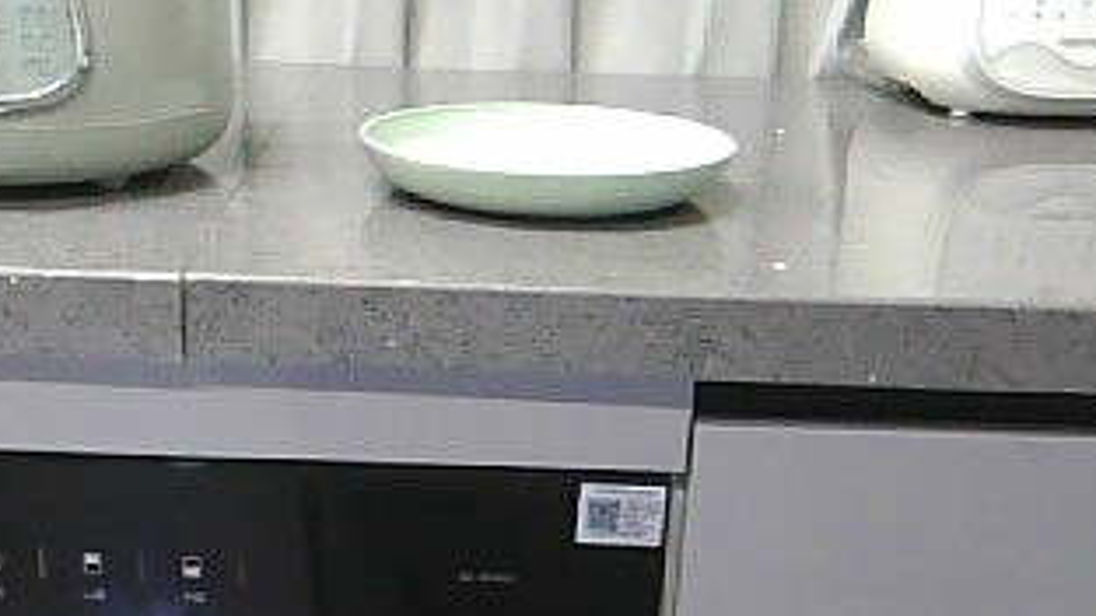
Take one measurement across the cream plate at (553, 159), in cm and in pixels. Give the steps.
Actual span ≈ 17.9 cm
Endpoints: (372, 159), (730, 159)
Span in the image = 730 - 372 = 358 px
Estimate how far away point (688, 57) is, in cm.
133.6
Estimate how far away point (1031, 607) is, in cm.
81.2
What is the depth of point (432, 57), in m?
1.347
